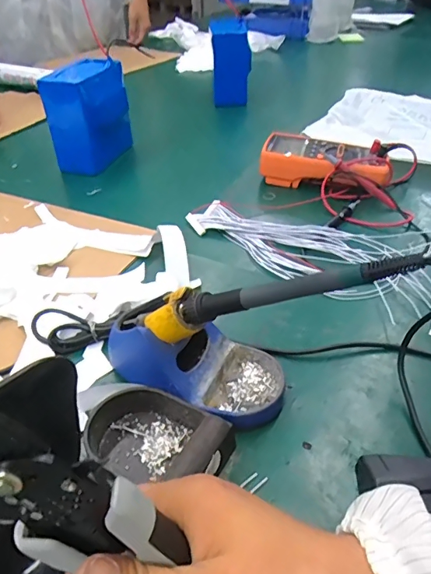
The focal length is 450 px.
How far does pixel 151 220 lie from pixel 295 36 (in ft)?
3.241

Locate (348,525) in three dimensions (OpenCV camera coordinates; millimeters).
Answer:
(68, 121, 228)

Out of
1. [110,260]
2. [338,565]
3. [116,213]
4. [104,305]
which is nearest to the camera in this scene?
[338,565]

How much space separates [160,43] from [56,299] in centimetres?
116.6

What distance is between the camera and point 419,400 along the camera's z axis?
37.4 cm

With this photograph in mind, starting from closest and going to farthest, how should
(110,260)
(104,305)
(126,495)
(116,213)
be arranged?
(126,495), (104,305), (110,260), (116,213)

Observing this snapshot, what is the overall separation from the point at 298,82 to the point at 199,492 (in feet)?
3.871

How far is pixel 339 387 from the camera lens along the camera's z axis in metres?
0.387

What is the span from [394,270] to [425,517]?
12.5 centimetres

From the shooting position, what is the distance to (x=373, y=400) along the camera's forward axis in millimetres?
374

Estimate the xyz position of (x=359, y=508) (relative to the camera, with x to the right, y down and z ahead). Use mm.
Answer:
(77, 119, 240)

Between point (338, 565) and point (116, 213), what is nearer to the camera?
point (338, 565)

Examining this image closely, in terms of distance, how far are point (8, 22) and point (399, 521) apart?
1407 millimetres

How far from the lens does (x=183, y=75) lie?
1.126 m

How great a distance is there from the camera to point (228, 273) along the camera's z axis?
0.526 meters

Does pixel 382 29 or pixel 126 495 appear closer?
pixel 126 495

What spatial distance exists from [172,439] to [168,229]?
248 millimetres

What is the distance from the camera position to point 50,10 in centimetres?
115.2

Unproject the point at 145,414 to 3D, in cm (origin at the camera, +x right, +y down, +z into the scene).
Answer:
(-5.8, 10.5, 36.6)

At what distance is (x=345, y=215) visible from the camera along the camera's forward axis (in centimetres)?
58.7

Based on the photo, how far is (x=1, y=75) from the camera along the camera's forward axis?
1.039 metres

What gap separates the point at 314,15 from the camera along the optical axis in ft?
4.075

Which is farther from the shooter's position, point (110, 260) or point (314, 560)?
point (110, 260)
